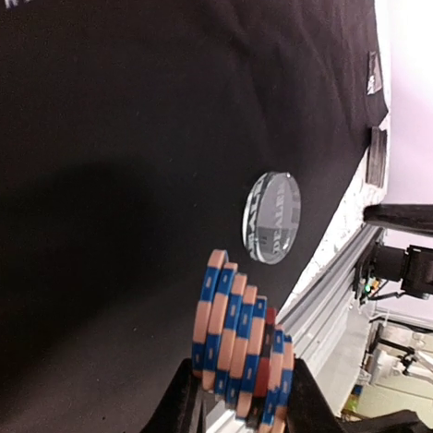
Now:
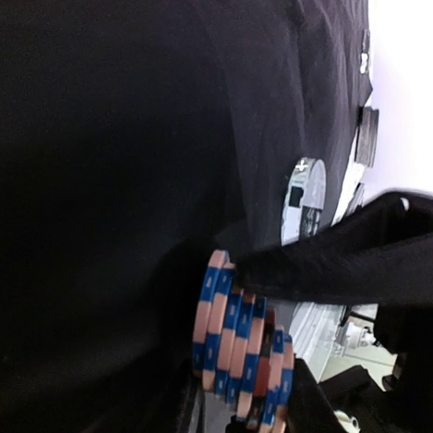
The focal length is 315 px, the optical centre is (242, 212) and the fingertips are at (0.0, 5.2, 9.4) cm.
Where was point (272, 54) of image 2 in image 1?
[207, 83]
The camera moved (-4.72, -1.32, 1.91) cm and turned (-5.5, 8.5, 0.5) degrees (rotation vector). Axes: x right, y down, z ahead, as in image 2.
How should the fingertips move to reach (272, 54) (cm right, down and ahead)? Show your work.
In image 1: (207, 83)
Lens distortion: large, but it has little effect on this depth
With the camera's turn undone = (207, 83) rotated by (5.5, -8.5, -0.5) degrees = (154, 42)
Shift in x = 154 − 272 = -118 px
Pixels from centre = 154 − 242 = -88 px
Depth = (focal length × move right − pixels from centre × move ahead) / shift = (315 × (-4.72) − (-88) × 1.91) / (-118) = (-1486.8 − (-168.08)) / (-118) = -1318.72 / (-118) = 11.2 cm
Right of the camera ≈ 1.2 cm
Down from the camera ≈ -6.2 cm
From the fingertips = (right, down, depth) − fingertips = (1.2, -6.2, 11.2) − (0.0, 5.2, 9.4) = (1.2, -11.4, 1.8) cm
Would closing now pinch that exact spot? no
